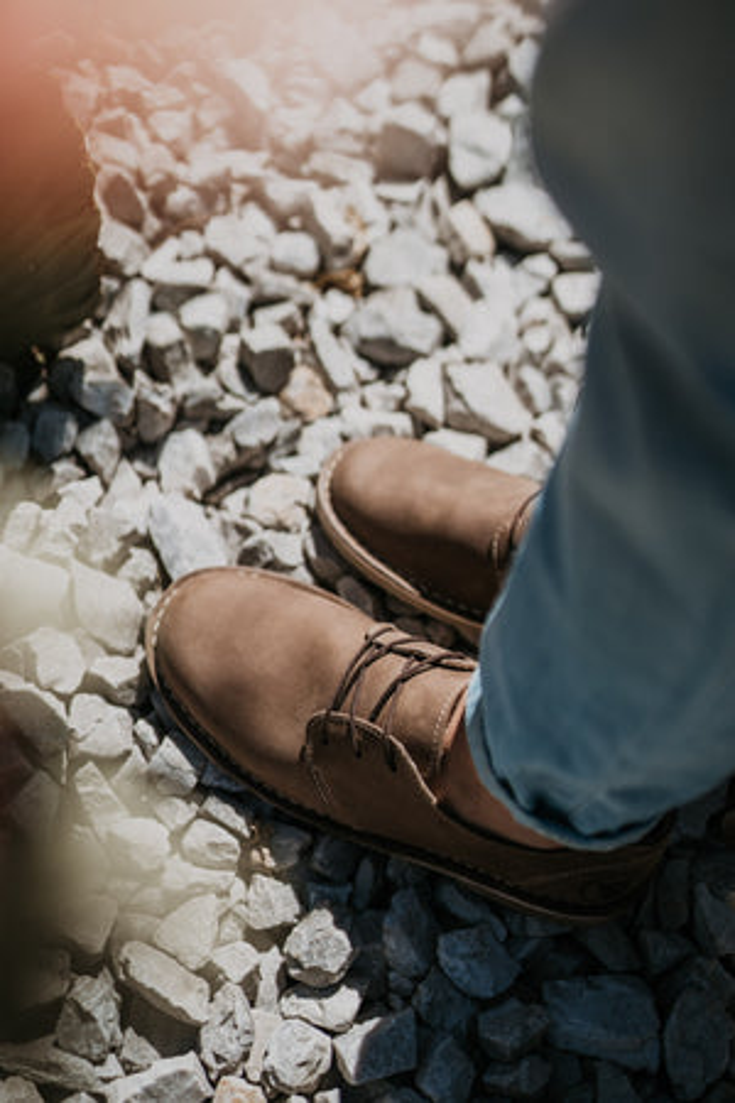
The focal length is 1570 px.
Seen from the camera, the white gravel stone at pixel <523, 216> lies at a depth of 42.7 inches.
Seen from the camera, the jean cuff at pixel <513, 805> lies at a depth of 27.5 inches.
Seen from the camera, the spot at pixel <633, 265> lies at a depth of 21.7 inches.
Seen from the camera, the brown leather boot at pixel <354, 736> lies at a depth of 31.3 inches.
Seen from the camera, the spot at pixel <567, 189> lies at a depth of 22.0 inches.
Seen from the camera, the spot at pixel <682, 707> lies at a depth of 24.6 inches.
